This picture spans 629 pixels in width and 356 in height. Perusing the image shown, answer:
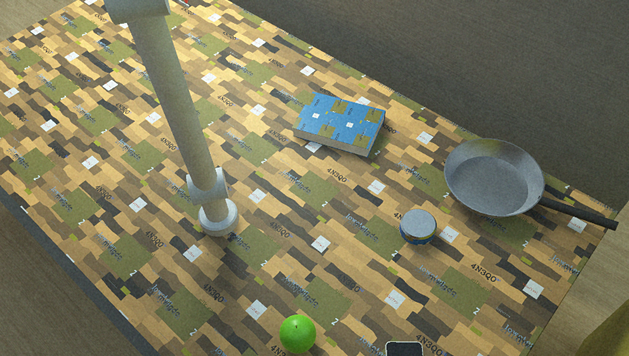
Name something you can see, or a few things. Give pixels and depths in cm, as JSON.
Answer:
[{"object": "pan", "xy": [503, 182], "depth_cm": 129.9}, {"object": "book", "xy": [339, 124], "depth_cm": 139.9}, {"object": "can", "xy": [417, 227], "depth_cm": 119.5}]

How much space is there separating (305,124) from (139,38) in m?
0.68

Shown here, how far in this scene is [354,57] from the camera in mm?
1751

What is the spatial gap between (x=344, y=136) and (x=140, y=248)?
1.926 feet

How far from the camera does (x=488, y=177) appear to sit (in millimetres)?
1310

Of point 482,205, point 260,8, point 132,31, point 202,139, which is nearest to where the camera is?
point 132,31

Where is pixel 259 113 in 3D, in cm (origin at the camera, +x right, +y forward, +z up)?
(-15.7, 148.6, 18.7)

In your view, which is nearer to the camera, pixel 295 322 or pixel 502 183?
pixel 295 322

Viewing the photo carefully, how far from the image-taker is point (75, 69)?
163.7 cm

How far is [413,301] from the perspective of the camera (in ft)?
3.69

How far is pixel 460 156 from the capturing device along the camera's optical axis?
133.5 cm

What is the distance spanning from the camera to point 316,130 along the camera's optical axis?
138.9 cm

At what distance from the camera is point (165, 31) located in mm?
778

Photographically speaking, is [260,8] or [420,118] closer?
[420,118]

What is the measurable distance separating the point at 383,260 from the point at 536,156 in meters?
0.61

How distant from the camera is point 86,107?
1530 millimetres

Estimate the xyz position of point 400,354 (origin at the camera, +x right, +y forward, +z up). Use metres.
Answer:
(0.175, 1.050, -0.359)

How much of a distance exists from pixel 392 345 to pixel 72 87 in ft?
4.00
